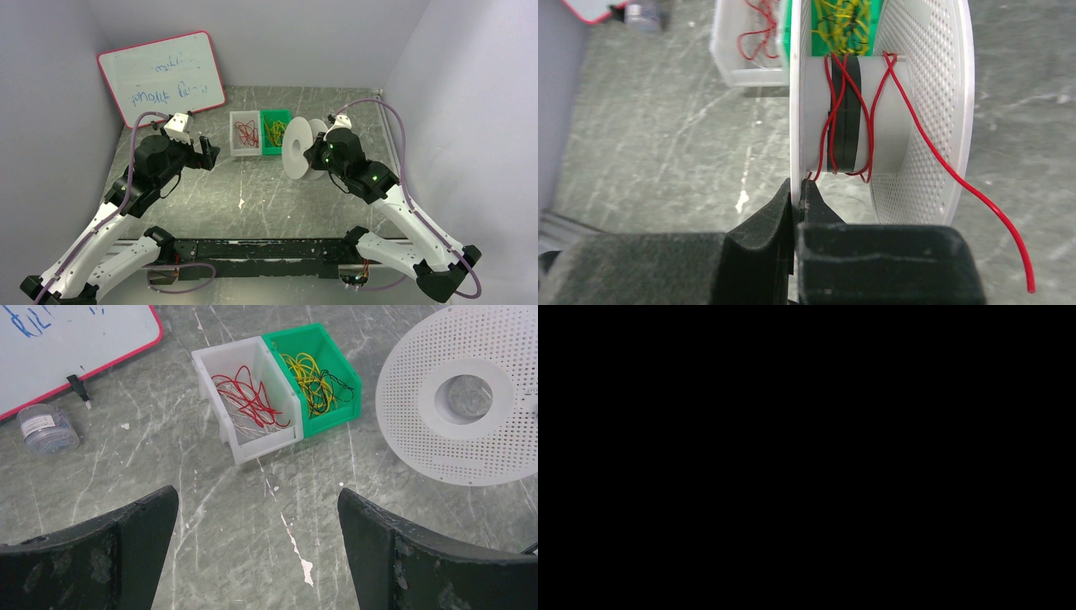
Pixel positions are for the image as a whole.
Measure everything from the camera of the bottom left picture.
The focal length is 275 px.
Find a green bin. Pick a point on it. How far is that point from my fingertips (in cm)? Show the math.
Where the fingertips would meet: pixel (256, 491), depth ≈ 14.9 cm
Green bin: pixel (330, 420), depth ≈ 46.1 cm
Forward = object depth − fingertip depth = 46.1 − 14.9 = 31.2 cm
Right of the fingertips ≈ 11.0 cm
Down from the fingertips ≈ -8.4 cm
Total distance = √(forward² + right² + down²) = √(31.2² + 11.0² + (-8.4)²) = 34.1 cm
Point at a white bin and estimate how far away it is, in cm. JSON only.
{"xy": [263, 448], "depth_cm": 42.1}
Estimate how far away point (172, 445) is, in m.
0.437
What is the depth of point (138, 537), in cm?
10.3
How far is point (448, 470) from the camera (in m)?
0.320
